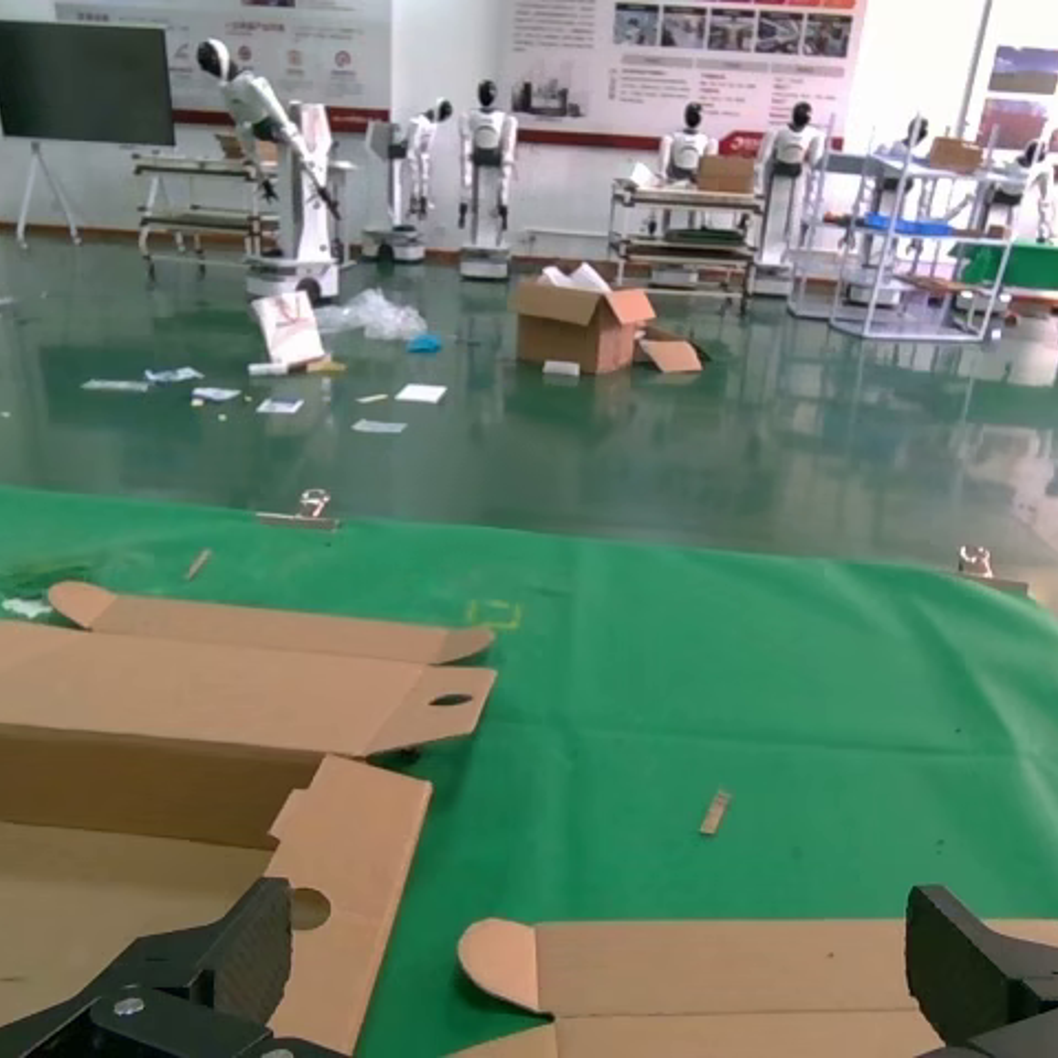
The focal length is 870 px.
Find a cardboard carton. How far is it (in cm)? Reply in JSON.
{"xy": [583, 329], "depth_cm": 412.8}
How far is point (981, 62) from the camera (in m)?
5.216
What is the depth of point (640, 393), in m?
4.078
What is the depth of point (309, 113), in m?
4.967
